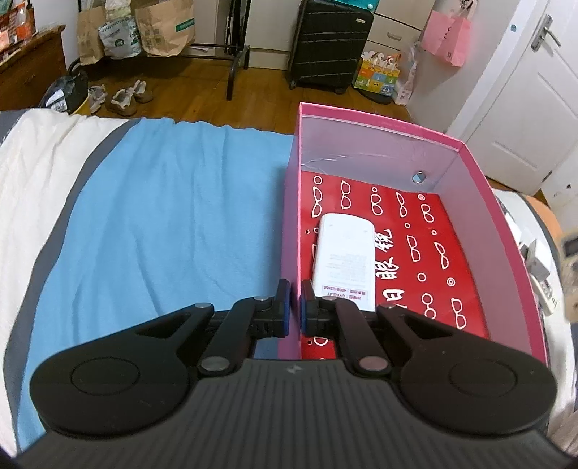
Is it the spot at pixel (250,124) or the spot at pixel (127,259) that's farther from the camera? Tell me briefly. Looks like the spot at pixel (250,124).
What's the depth to the spot at pixel (258,147)? Tell me briefly. About 35.8 cm.
Of the spot at pixel (521,222) and the spot at pixel (397,154), is the latter farther from the camera? (yes/no) no
Using depth, how far is the spot at pixel (107,184) from the spot at pixel (521,222)? Tell me briefly. My estimate is 69.4 cm.
camera to the spot at pixel (107,184) distance pls
Tell me briefly. I'd say 27.4 cm.
